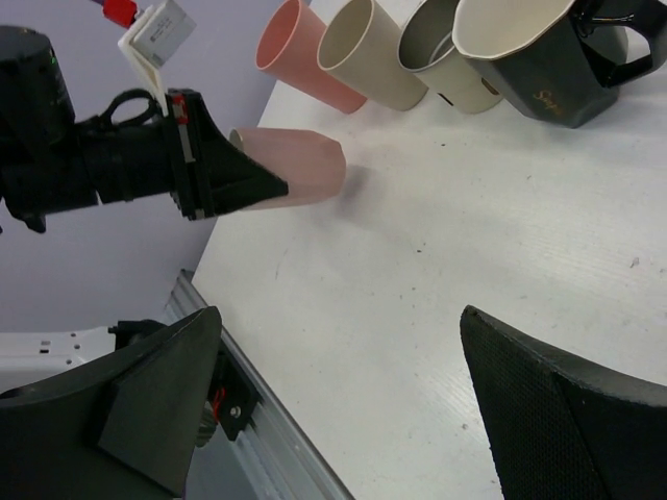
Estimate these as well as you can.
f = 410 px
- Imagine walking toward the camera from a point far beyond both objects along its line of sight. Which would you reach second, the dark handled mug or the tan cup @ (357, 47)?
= the dark handled mug
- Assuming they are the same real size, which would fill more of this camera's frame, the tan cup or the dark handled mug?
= the dark handled mug
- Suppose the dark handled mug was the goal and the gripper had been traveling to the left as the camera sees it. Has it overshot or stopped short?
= overshot
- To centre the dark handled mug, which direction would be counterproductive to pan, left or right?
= left
